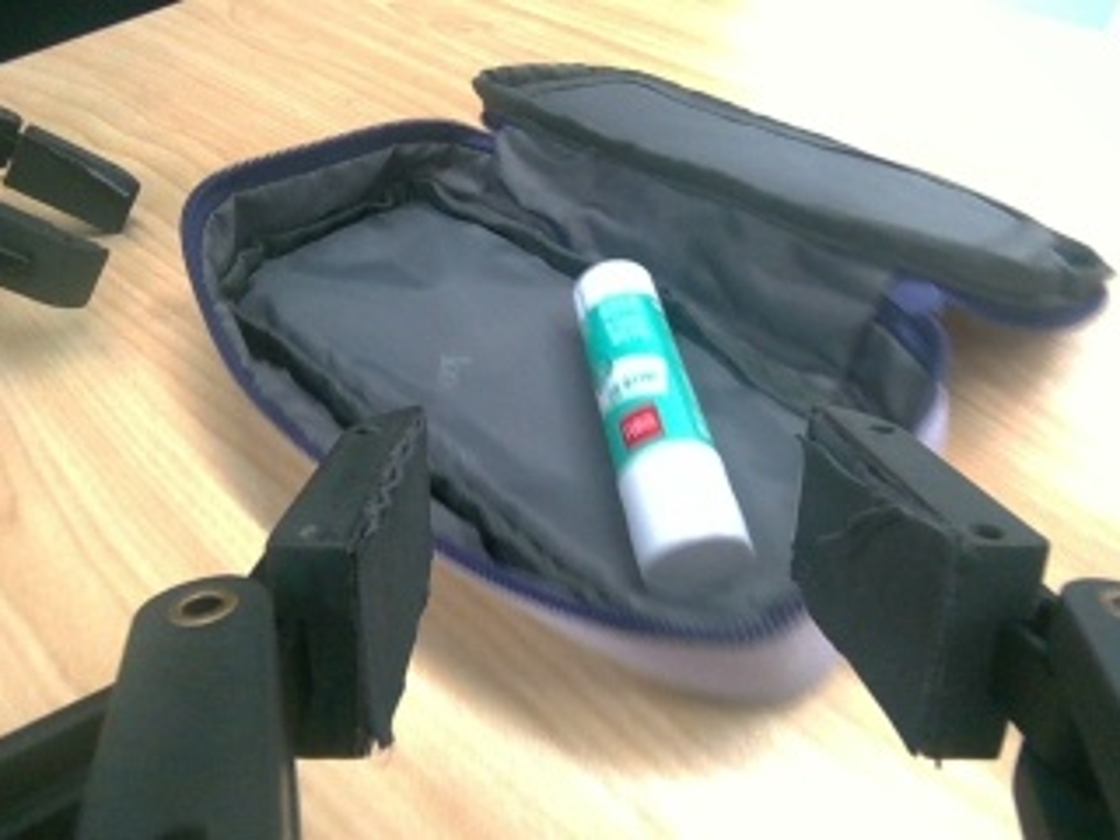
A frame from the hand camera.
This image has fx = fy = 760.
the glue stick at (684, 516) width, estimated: 24 millimetres
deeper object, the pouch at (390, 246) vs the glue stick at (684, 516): the pouch
